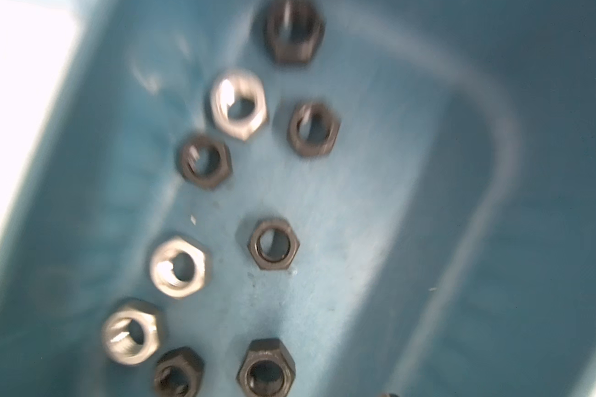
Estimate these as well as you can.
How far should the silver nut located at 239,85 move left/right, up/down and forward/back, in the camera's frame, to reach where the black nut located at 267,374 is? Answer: 0.5 inches right, 4.8 inches down and 0.4 inches forward.
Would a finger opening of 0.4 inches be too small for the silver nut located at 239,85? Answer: Yes.
